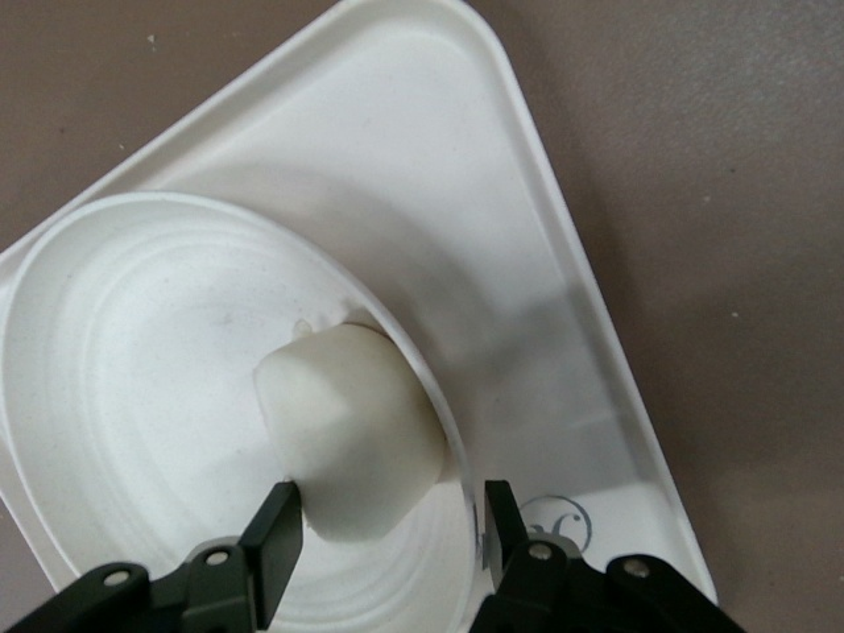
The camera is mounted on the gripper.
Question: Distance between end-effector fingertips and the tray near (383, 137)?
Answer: Roughly 0.114 m.

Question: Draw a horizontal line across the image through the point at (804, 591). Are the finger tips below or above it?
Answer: Above.

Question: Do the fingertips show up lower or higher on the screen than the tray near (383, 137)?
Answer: Lower.

